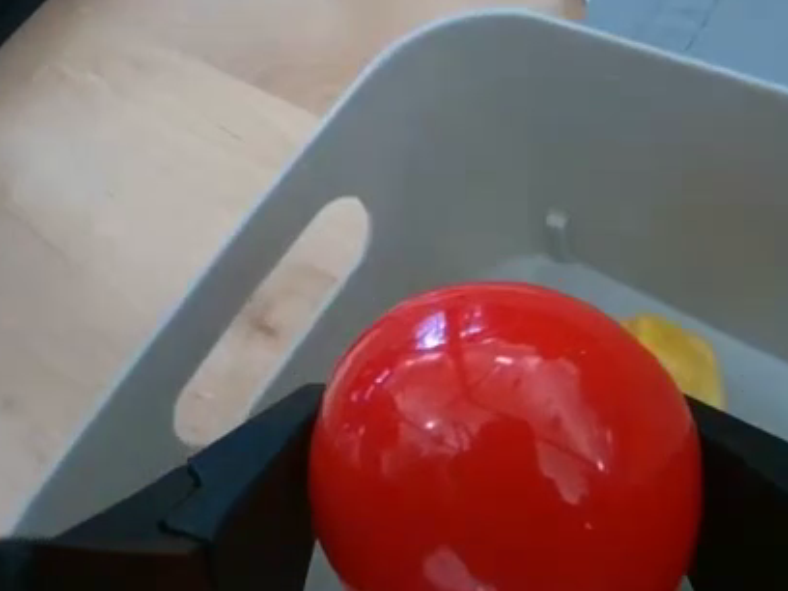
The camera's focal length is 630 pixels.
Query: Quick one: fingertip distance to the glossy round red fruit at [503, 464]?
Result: The glossy round red fruit at [503, 464] is 4.0 cm away.
